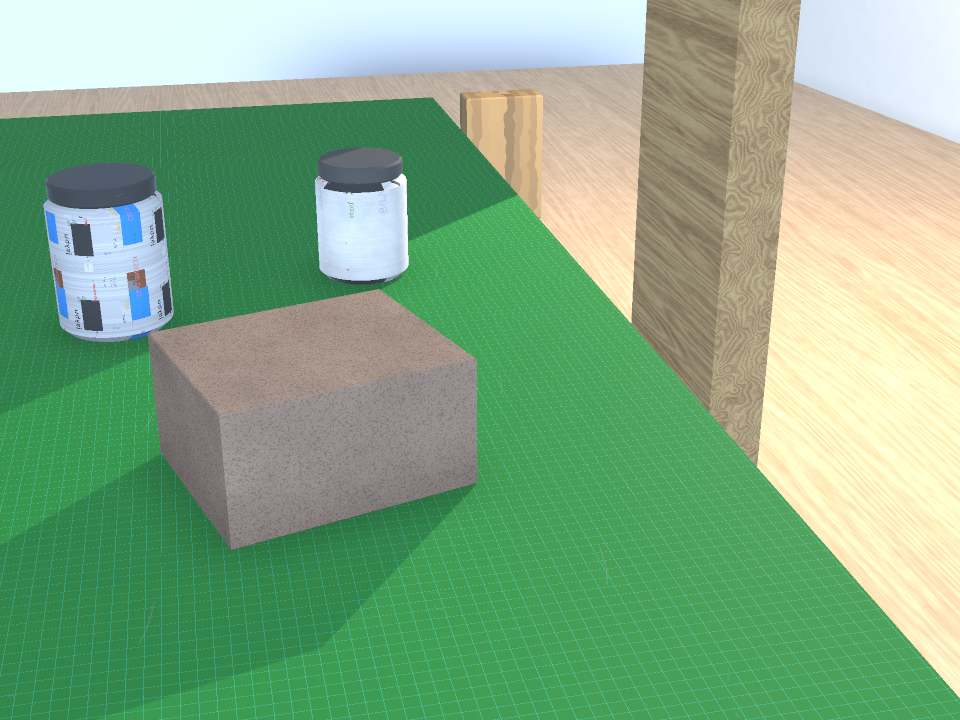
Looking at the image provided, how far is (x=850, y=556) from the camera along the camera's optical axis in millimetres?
2017

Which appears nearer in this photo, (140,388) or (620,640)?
(620,640)

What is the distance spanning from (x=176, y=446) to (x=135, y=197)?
10.41 inches

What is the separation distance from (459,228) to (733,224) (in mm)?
849

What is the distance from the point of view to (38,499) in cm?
80.5

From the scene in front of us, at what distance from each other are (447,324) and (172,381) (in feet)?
1.04

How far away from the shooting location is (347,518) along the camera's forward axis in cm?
78.3

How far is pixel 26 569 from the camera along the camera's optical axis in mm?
733

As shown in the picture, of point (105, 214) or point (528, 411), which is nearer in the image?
point (528, 411)

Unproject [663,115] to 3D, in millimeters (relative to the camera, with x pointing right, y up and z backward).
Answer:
(314, 418, -2247)

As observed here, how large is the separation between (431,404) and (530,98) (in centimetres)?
276.4

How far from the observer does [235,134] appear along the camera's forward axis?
1647mm

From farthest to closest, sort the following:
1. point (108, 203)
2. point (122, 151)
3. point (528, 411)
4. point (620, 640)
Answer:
point (122, 151) → point (108, 203) → point (528, 411) → point (620, 640)

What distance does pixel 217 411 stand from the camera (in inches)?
28.41

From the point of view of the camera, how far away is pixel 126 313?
102.2 cm

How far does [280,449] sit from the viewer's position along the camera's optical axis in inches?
29.25

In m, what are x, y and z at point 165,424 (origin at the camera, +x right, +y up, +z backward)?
(-0.199, -0.041, -0.832)

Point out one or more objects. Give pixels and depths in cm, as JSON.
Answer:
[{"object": "box", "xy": [313, 413], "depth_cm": 74.5}]
